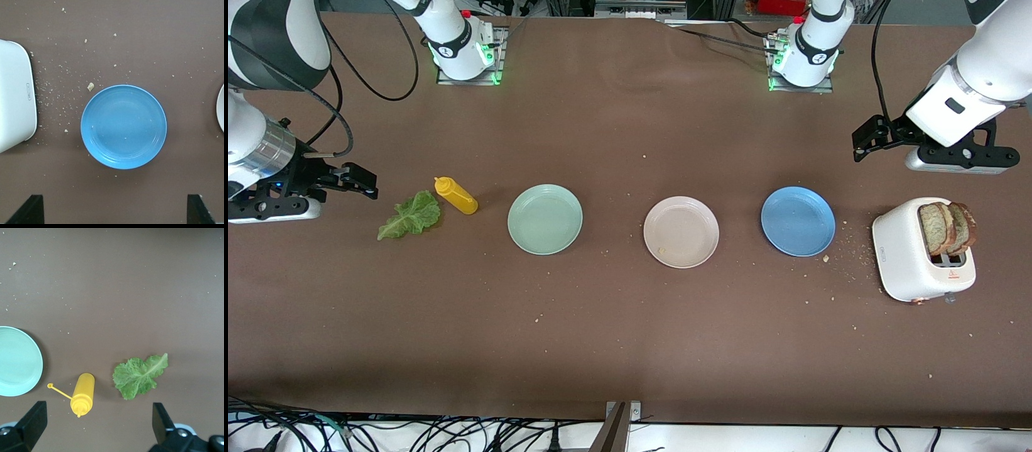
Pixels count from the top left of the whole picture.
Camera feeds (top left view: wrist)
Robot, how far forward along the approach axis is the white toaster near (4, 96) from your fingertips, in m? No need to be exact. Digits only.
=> 0.28
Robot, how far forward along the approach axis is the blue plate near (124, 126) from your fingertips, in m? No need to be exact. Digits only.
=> 0.41
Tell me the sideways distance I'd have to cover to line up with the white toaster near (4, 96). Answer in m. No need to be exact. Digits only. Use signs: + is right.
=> -0.22
